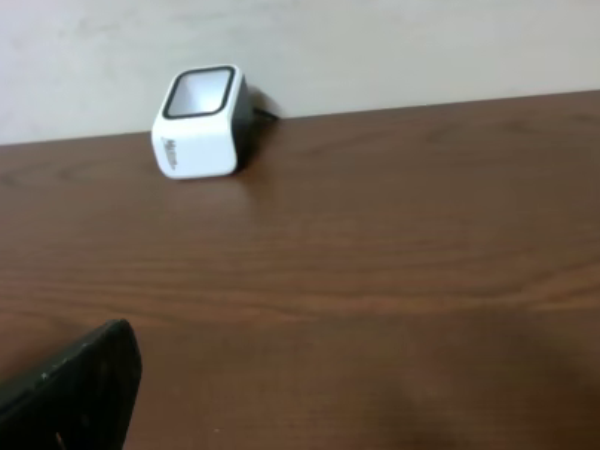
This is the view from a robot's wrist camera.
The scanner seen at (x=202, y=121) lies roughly 16.9 in from the fingertips.
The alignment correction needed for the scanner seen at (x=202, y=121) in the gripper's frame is 6.8 in to the left and 2.9 in down.
